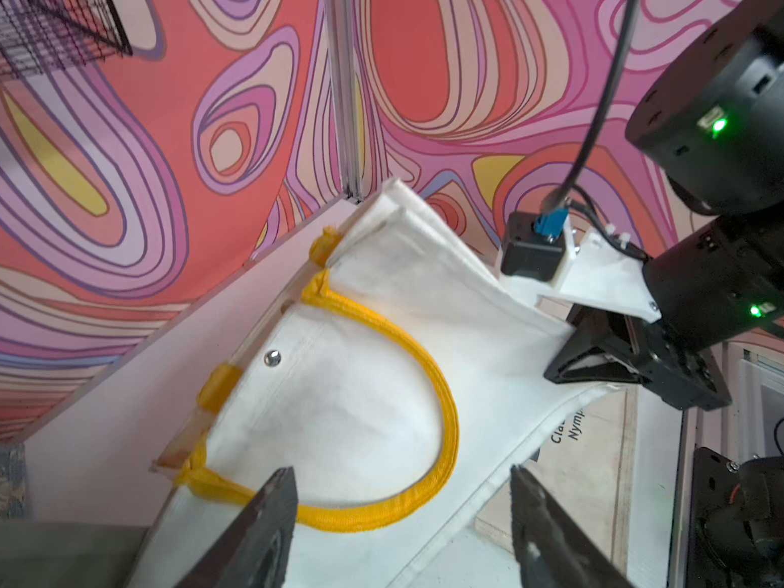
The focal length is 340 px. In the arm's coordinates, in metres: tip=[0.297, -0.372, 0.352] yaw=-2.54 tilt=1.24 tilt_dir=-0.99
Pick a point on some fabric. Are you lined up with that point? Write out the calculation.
Fabric: at (337, 413)
Spot straight below the gripper: (383, 587)
Error right in the image ≈ -0.032 m
Error up in the image ≈ 0.065 m
Image right, in the arm's axes = (cos(yaw), sin(yaw)) = (cos(-2.54), sin(-2.54)) = (-0.824, -0.566)
Image up, in the arm's axes = (-sin(yaw), cos(yaw)) = (0.566, -0.824)
Move = error right · image right + error up · image up = -0.032 · (-0.824, -0.566) + 0.065 · (0.566, -0.824) = (0.063, -0.035) m
Goal = tip + move = (0.297, -0.372) + (0.063, -0.035) = (0.360, -0.407) m
Distance to move = √(0.063² + (-0.035)²) = 0.072 m
Lined up (within 0.02 m)? 0.072 ≥ 0.02, so no
